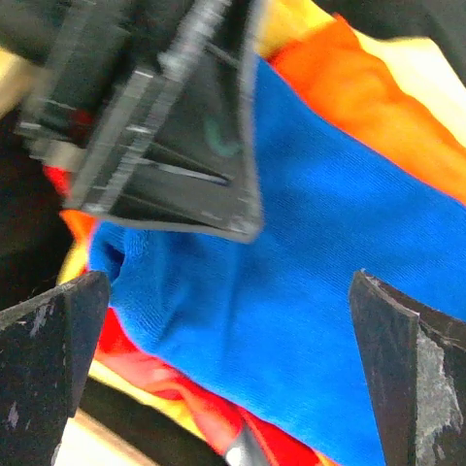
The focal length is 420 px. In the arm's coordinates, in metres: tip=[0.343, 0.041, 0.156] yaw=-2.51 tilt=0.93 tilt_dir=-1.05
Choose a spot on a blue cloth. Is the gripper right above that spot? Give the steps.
Blue cloth: pixel (232, 308)
Spot straight below the gripper: (215, 275)
Error right in the picture ≈ 0.008 m
Error up in the picture ≈ -0.017 m
Picture right, in the arm's axes = (cos(yaw), sin(yaw)) = (cos(-2.51), sin(-2.51)) = (-0.807, -0.590)
Picture up, in the arm's axes = (-sin(yaw), cos(yaw)) = (0.590, -0.807)
Move = error right × picture right + error up × picture up = 0.008 × (-0.807, -0.590) + (-0.017) × (0.590, -0.807) = (-0.016, 0.009) m
Target = tip + move = (0.343, 0.041) + (-0.016, 0.009) = (0.327, 0.050) m
Distance to move = √((-0.016)² + 0.009²) = 0.018 m
Lined up (within 0.02 m)? 0.018 < 0.02, so yes
